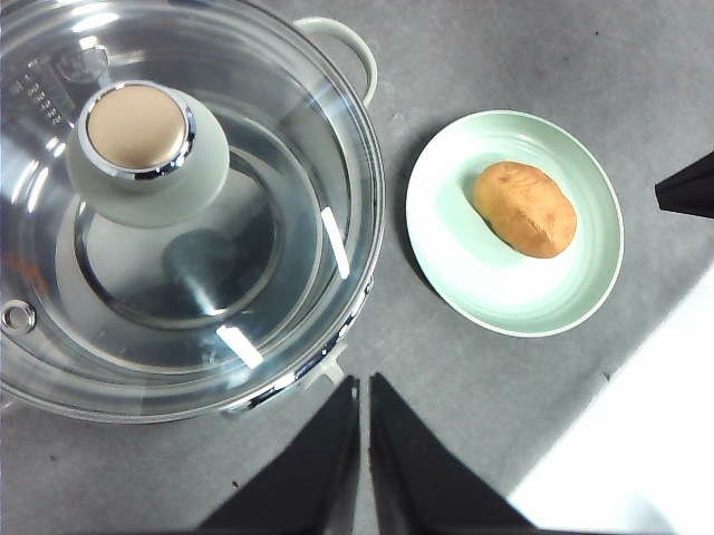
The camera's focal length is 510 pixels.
What is the depth value of the pale green plate located at (446, 246)? Give it in centimetres. A rough figure will do. Tell me briefly.
=> 45cm.
distance camera the orange-brown potato located at (524, 207)
Give it in centimetres. A rough figure will do. Tell me briefly.
=> The camera is 42cm from the orange-brown potato located at (524, 207).
Compute the depth of pixel (245, 205) in camera coordinates. Give it in centimetres. A rough figure will do. Tell me briefly.
=> Its depth is about 38cm.
Tell me the distance between the camera and pixel (227, 260). Give it in centimetres. A rough figure will do. Tell me briefly.
=> Roughly 38cm from the viewpoint.
Estimate the camera's range to pixel (582, 297). Give it in centimetres. A rough figure will do. Tell me briefly.
=> Pixel (582, 297) sits about 45cm away.
Estimate the camera's range to pixel (296, 299). Give it in centimetres. A rough figure will do. Tell me briefly.
=> I'd estimate 35cm.
What's the z-distance of pixel (18, 225) from the camera? Give it in centimetres. A rough figure will do. Tell me briefly.
=> Approximately 30cm.
So how far away from us is pixel (555, 504) in this picture? Give it in centimetres. A rough figure will do. Tell me briefly.
=> Approximately 42cm.
